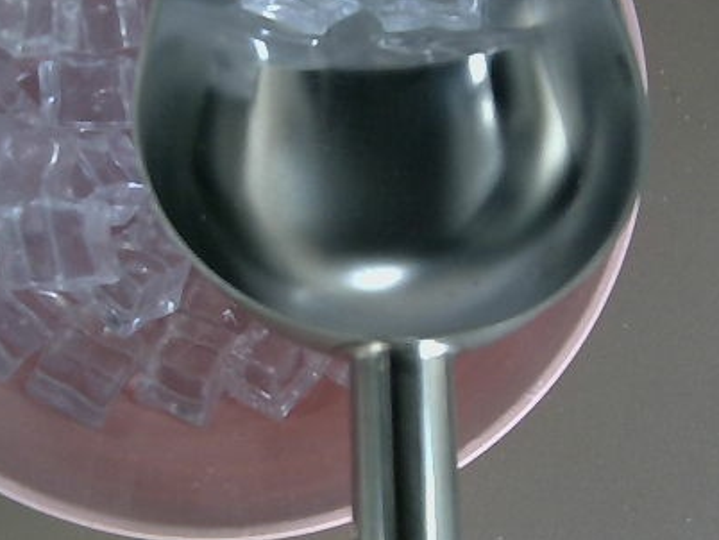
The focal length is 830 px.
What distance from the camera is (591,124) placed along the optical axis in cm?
14.9

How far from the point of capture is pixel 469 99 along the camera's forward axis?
145 millimetres

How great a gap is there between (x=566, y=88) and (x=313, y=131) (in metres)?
0.046

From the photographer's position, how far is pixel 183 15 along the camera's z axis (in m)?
0.153

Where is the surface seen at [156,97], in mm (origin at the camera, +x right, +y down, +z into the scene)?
(-37, -31, 150)

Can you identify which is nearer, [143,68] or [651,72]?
[143,68]

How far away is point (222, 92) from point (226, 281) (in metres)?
0.036

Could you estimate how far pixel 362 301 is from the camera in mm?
130

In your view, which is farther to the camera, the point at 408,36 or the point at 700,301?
the point at 700,301

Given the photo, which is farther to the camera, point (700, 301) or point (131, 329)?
point (700, 301)

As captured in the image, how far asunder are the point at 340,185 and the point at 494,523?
180 mm

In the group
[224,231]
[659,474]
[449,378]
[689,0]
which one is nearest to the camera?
[449,378]

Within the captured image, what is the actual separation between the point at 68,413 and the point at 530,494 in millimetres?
158

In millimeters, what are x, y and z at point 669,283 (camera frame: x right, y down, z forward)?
(111, 5, 301)

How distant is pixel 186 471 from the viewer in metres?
0.209

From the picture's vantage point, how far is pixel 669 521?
0.955 ft

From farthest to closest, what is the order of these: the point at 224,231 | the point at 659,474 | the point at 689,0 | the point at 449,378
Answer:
the point at 689,0 → the point at 659,474 → the point at 224,231 → the point at 449,378

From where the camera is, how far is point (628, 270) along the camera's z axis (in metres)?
0.299

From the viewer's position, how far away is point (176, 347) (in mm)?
232

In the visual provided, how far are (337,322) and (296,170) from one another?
0.104 feet

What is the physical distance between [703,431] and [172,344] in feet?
0.624

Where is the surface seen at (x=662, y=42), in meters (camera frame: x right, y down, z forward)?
(0.112, -0.084, 0.310)

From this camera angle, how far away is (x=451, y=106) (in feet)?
0.475
